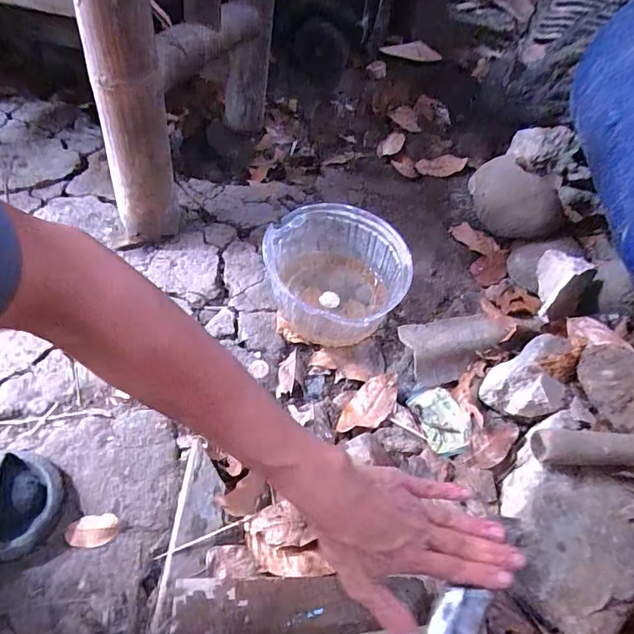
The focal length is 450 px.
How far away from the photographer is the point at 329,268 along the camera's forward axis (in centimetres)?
63.9

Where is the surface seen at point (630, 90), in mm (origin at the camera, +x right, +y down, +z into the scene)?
(422, -305, 609)

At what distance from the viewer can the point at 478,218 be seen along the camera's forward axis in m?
0.768

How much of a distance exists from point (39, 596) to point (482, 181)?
81.3 cm

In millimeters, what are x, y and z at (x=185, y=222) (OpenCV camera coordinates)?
(-210, -151, 726)

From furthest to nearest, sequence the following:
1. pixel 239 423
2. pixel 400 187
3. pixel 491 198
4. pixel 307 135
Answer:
pixel 307 135, pixel 400 187, pixel 491 198, pixel 239 423

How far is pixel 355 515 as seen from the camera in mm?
334

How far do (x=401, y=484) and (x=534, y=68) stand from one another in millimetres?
1249

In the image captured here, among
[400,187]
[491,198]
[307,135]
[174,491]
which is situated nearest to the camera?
[174,491]

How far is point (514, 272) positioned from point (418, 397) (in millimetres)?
286

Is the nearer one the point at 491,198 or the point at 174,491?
the point at 174,491

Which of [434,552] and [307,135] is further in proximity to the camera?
[307,135]

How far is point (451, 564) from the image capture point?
363mm

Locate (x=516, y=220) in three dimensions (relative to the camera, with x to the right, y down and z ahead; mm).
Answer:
(319, -154, 721)

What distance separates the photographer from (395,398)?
0.550m

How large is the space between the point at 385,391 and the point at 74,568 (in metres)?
0.368

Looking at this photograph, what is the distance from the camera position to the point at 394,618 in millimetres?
332

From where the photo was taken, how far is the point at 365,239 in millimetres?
609

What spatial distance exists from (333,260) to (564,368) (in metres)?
0.319

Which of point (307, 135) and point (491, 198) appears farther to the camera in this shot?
point (307, 135)

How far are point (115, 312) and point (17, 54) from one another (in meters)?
1.195

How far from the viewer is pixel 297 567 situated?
0.426 m

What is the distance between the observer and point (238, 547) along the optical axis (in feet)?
1.413
